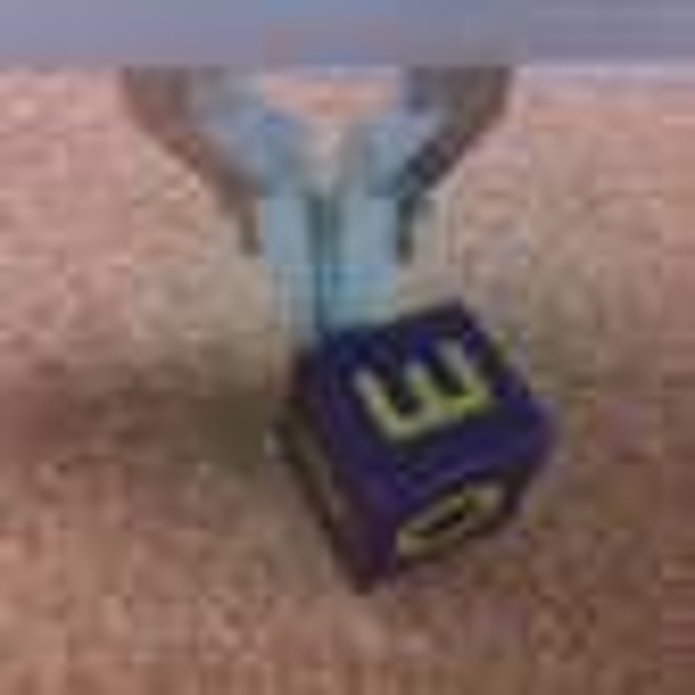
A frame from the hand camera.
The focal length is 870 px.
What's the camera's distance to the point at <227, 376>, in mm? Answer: Maybe 199 millimeters.
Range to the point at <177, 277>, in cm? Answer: Roughly 22.1 centimeters.
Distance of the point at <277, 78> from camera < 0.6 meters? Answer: Yes.
